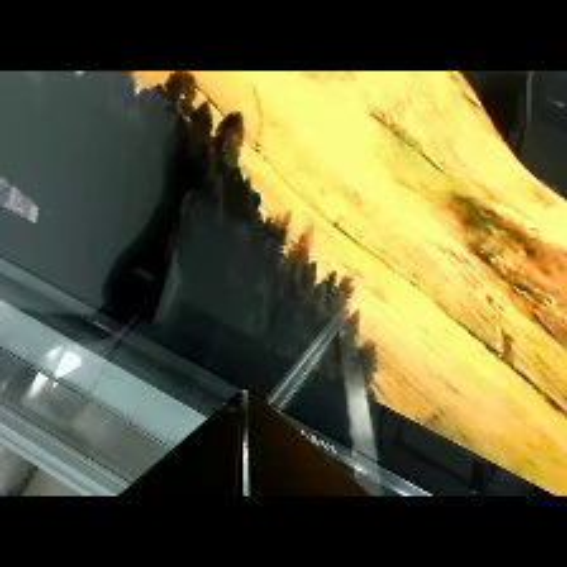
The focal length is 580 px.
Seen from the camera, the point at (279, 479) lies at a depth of 13 centimetres.
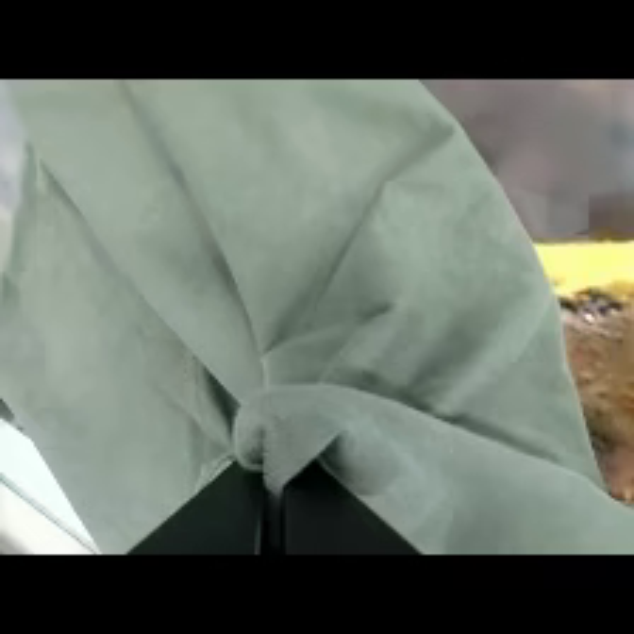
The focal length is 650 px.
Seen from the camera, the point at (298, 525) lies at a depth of 14 centimetres.
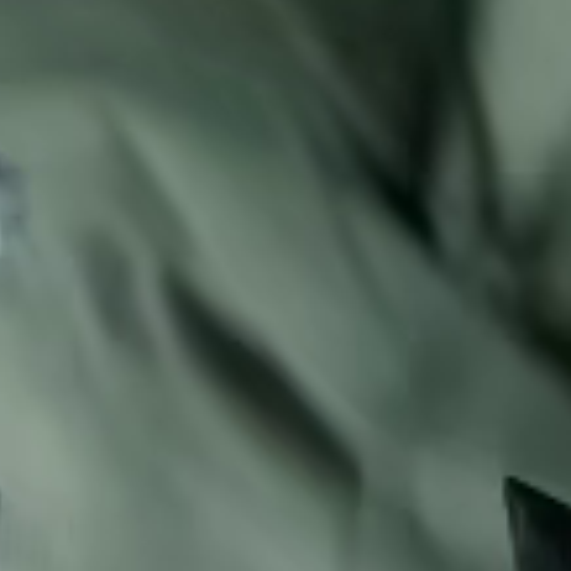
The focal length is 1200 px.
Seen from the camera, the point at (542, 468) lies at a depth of 27 centimetres.
